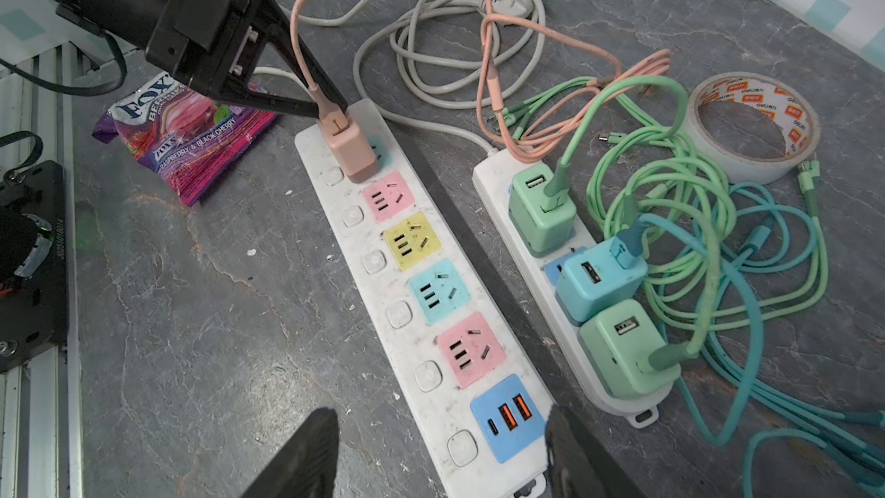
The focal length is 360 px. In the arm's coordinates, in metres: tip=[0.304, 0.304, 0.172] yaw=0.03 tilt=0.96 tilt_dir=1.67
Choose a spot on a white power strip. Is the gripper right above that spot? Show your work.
White power strip: pixel (474, 390)
Going straight down, the gripper lands at: (465, 438)
Offset right in the image ≈ 0.006 m
Offset up in the image ≈ 0.024 m
Image right, in the arm's axes = (cos(yaw), sin(yaw)) = (cos(0.03), sin(0.03)) = (1.000, 0.030)
Image up, in the arm's axes = (-sin(yaw), cos(yaw)) = (-0.030, 1.000)
Move = offset right × image right + offset up × image up = 0.006 × (1.000, 0.030) + 0.024 × (-0.030, 1.000) = (0.005, 0.024) m
Goal = tip + move = (0.304, 0.304) + (0.005, 0.024) = (0.309, 0.328) m
Length of the move = √(0.005² + 0.024²) = 0.025 m
Lined up (within 0.02 m)? 0.025 ≥ 0.02, so no
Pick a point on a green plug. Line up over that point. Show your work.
Green plug: pixel (541, 207)
Going straight down, the gripper lands at: (465, 438)
Offset right in the image ≈ 0.049 m
Offset up in the image ≈ 0.113 m
Image right, in the arm's axes = (cos(yaw), sin(yaw)) = (cos(0.03), sin(0.03)) = (1.000, 0.030)
Image up, in the arm's axes = (-sin(yaw), cos(yaw)) = (-0.030, 1.000)
Move = offset right × image right + offset up × image up = 0.049 × (1.000, 0.030) + 0.113 × (-0.030, 1.000) = (0.046, 0.114) m
Goal = tip + move = (0.304, 0.304) + (0.046, 0.114) = (0.350, 0.418) m
Length of the move = √(0.046² + 0.114²) = 0.123 m
Already lined up (within 0.02 m)? 0.123 ≥ 0.02, so no
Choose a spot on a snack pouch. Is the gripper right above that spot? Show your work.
Snack pouch: pixel (184, 136)
Going straight down, the gripper lands at: (465, 438)
Offset right in the image ≈ -0.256 m
Offset up in the image ≈ 0.229 m
Image right, in the arm's axes = (cos(yaw), sin(yaw)) = (cos(0.03), sin(0.03)) = (1.000, 0.030)
Image up, in the arm's axes = (-sin(yaw), cos(yaw)) = (-0.030, 1.000)
Move = offset right × image right + offset up × image up = -0.256 × (1.000, 0.030) + 0.229 × (-0.030, 1.000) = (-0.263, 0.221) m
Goal = tip + move = (0.304, 0.304) + (-0.263, 0.221) = (0.041, 0.525) m
Length of the move = √((-0.263)² + 0.221²) = 0.344 m
Lined up (within 0.02 m)? 0.344 ≥ 0.02, so no
